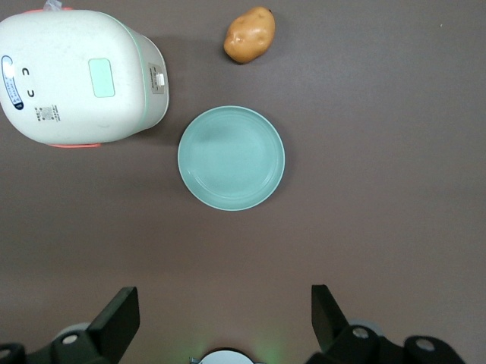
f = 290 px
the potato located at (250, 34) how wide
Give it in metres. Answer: It's about 0.088 metres across.
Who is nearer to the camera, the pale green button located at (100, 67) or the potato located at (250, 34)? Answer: The pale green button is the nearer one.
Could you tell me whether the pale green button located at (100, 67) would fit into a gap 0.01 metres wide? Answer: no
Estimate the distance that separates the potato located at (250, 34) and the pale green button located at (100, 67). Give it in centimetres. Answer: They're about 22.7 centimetres apart.
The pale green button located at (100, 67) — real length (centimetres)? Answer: Looks like 4.4 centimetres.
